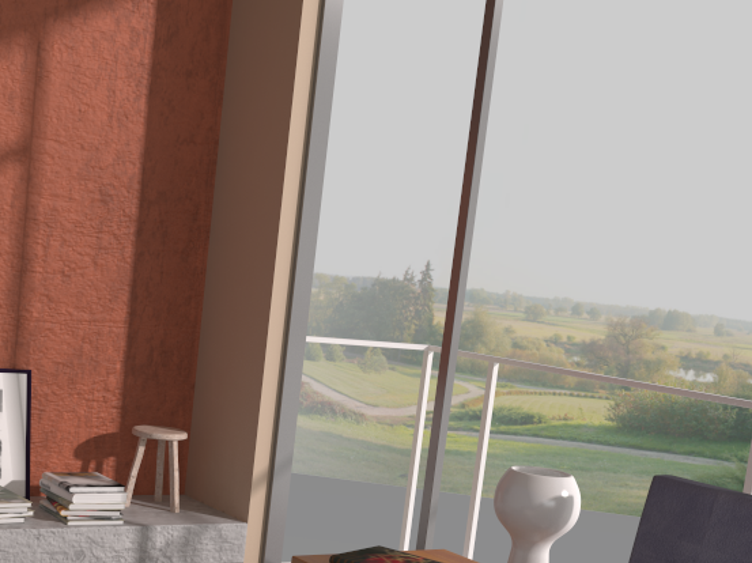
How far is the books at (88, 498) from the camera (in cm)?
494.3
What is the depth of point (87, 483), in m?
4.93
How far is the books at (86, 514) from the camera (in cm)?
495.6
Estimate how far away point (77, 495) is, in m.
4.92
